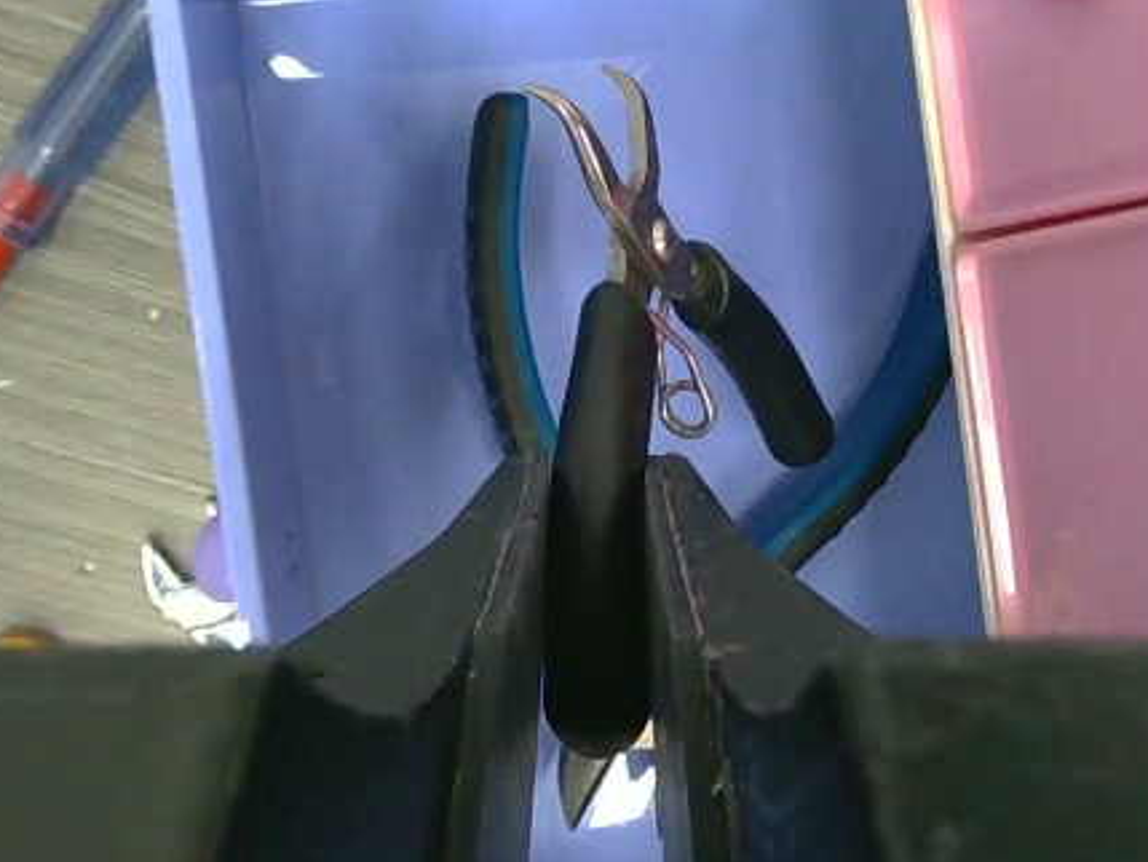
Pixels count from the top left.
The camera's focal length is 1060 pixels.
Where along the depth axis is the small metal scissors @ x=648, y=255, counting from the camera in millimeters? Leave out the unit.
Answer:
151
